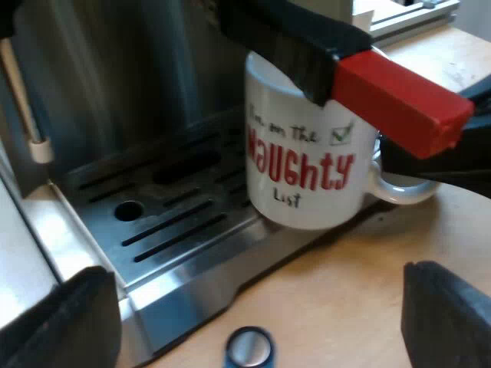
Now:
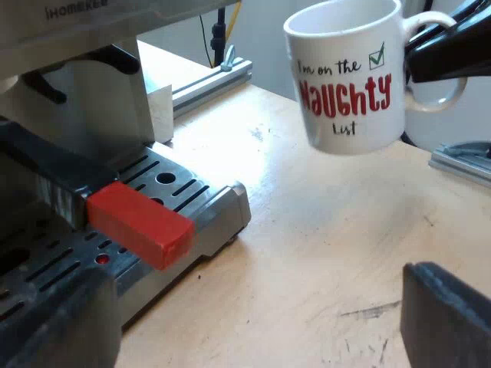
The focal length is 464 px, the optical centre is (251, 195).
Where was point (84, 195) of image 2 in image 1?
[336, 58]
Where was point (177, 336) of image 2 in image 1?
[355, 273]
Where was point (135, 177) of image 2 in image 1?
hidden
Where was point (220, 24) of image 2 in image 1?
out of view
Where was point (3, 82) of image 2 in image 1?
out of view
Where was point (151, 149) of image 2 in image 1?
hidden
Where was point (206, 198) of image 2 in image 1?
hidden
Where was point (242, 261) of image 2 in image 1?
[432, 212]
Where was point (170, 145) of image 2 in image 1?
hidden
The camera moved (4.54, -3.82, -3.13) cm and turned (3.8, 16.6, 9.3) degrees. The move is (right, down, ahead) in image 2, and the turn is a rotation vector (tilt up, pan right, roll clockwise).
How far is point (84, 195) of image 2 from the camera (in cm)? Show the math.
Same point in image 1: (336, 58)
Lens distortion: small
With the camera's turn undone = (336, 58) rotated by (-3.8, -16.6, -9.3) degrees = (180, 91)
Parallax in y = 91 - 195 = -104 px
Pixels from centre = 91 - 195 = -104 px
Depth = (focal length * move down - pixels from centre * move ahead) / parallax = (464 * (-3.82) - (-104) * (-3.13)) / (-104) = (-1772.48 - 325.52) / (-104) = -2098 / (-104) = 20.2 cm
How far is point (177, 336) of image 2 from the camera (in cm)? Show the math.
Same point in image 1: (355, 273)
Lens distortion: small
With the camera's turn undone = (355, 273) rotated by (-3.8, -16.6, -9.3) degrees = (233, 296)
Parallax in x = 233 - 177 = 56 px
Pixels from centre = 233 - 251 = -18 px
Depth = (focal length * move right - pixels from centre * move ahead) / parallax = (464 * 4.54 - (-18) * (-3.13)) / 56 = (2106.56 - 56.34) / 56 = 2050.22 / 56 = 36.6 cm
